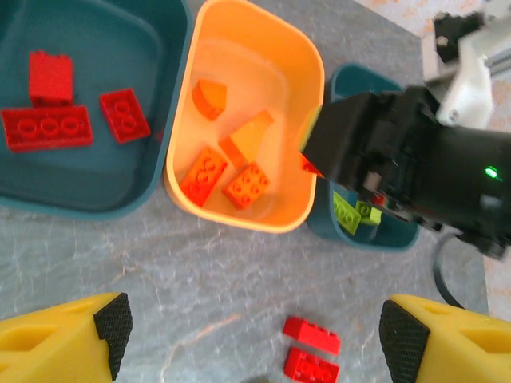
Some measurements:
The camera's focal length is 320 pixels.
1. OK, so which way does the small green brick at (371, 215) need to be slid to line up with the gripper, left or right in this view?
Left.
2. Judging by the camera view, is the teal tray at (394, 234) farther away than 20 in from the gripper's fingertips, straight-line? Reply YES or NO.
NO.
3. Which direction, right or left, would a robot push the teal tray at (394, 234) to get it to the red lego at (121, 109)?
Left.
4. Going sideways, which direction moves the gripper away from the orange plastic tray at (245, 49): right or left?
Right.
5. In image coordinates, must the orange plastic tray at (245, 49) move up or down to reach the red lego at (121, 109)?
Down.
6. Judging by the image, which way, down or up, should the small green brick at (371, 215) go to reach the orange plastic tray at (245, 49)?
Up.
